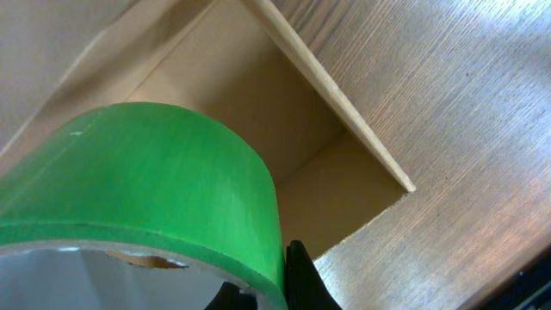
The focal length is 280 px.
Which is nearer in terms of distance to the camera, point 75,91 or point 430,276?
point 75,91

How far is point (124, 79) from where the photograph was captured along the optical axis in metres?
0.202

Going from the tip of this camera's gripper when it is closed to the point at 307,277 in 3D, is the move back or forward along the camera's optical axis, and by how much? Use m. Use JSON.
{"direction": "back", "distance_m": 0.028}

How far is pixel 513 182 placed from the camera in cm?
25.1

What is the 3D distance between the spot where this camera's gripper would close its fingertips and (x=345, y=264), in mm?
213

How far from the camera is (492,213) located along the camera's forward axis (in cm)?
26.5

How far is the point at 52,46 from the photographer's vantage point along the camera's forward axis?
0.627ft

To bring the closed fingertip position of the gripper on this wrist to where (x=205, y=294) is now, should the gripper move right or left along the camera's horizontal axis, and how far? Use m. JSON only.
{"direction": "left", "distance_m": 0.029}

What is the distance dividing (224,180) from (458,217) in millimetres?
271

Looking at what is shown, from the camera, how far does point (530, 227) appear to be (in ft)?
0.896

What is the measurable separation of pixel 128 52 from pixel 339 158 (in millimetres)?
167

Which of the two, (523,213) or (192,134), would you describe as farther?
(523,213)

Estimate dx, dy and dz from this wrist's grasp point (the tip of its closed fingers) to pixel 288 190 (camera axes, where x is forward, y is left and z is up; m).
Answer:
(0.130, -0.011, 0.006)

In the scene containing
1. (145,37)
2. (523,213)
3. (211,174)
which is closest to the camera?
(211,174)

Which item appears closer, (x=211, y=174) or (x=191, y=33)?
(x=211, y=174)

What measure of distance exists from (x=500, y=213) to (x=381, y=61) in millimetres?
195

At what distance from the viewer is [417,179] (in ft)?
0.803

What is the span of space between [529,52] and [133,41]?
287 mm

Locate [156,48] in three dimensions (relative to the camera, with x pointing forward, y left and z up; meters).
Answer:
(0.194, 0.084, 0.075)

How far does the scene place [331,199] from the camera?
0.174 metres

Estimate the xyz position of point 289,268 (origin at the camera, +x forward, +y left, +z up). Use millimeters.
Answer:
(74, -4, -30)

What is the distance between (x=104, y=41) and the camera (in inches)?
7.53

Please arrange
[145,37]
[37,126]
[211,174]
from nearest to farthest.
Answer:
1. [211,174]
2. [145,37]
3. [37,126]

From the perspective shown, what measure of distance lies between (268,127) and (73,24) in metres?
0.150

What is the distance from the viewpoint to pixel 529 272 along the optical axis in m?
0.296

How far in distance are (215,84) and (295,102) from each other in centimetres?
6.1

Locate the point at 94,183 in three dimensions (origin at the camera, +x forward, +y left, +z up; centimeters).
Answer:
(6.0, 4.0, -0.6)
